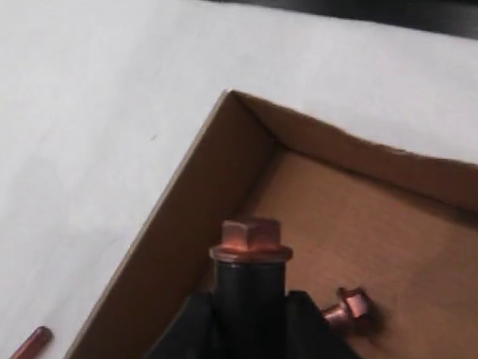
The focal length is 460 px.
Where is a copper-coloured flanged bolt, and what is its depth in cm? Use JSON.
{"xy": [250, 240], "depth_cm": 10.5}
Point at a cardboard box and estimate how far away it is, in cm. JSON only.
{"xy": [438, 236], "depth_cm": 18.7}
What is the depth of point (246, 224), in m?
0.105
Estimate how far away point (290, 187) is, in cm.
22.7
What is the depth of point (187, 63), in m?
0.297
